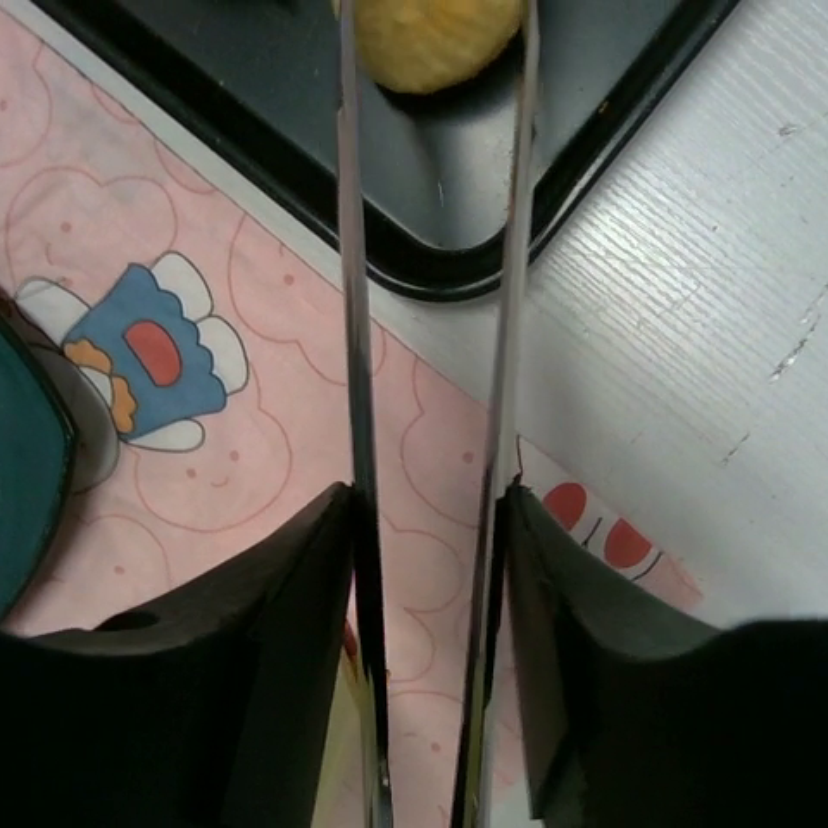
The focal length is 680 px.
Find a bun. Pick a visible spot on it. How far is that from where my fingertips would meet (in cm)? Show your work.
Where the fingertips would meet: pixel (430, 499), depth: about 14.9 cm
Bun: pixel (428, 42), depth: about 19.1 cm
Ahead = object depth - fingertip depth = 19.1 - 14.9 = 4.2 cm
Right of the fingertips: about -0.2 cm
Down from the fingertips: about -12.6 cm
Total distance = sqrt(ahead^2 + right^2 + down^2) = sqrt(4.2^2 + (-0.2)^2 + (-12.6)^2) = 13.3 cm
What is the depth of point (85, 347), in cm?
25.6
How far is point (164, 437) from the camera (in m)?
0.257
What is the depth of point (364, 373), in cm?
23.7
